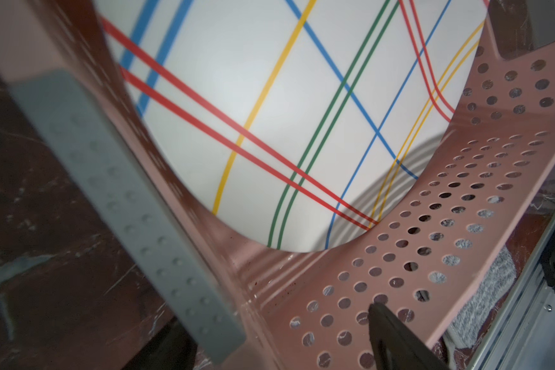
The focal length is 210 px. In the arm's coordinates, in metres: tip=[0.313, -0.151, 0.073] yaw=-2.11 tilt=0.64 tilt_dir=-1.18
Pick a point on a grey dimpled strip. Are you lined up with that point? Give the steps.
Grey dimpled strip: at (123, 205)
Going straight down, the gripper lands at: (250, 272)
Gap right in the image ≈ -0.053 m
Gap up in the image ≈ 0.046 m
Image right, in the arm's axes = (cos(yaw), sin(yaw)) = (cos(-2.11), sin(-2.11)) = (-0.513, -0.858)
Image up, in the arm's axes = (-sin(yaw), cos(yaw)) = (0.858, -0.513)
Move = gap right · image right + gap up · image up = -0.053 · (-0.513, -0.858) + 0.046 · (0.858, -0.513) = (0.067, 0.022) m
Target = tip + move = (0.313, -0.151) + (0.067, 0.022) = (0.380, -0.129) m
Length of the move = √(0.067² + 0.022²) = 0.071 m
Lined up (within 0.02 m)? 0.071 ≥ 0.02, so no
